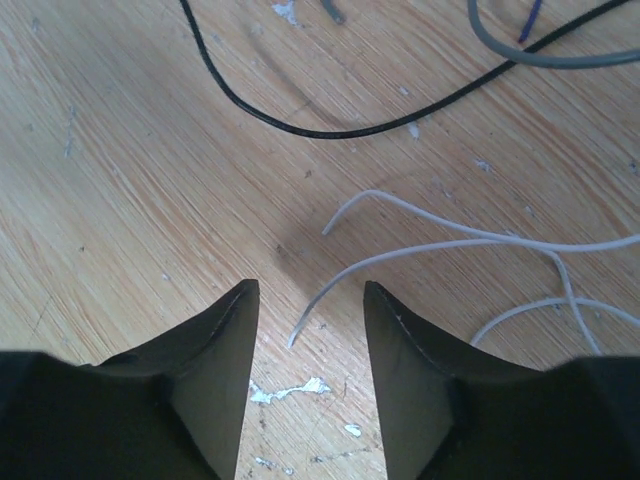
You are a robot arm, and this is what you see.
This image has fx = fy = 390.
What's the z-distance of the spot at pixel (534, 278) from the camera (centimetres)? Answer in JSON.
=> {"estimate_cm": 13.1}
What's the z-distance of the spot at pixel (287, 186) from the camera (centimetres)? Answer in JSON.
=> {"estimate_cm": 15.9}
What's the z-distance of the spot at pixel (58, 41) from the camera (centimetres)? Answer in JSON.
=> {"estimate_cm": 19.3}
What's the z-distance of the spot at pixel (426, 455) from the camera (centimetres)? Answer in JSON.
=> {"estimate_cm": 6.4}
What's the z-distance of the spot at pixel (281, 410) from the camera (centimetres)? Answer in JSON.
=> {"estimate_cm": 17.4}
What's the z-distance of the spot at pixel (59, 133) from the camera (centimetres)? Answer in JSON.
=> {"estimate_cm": 20.1}
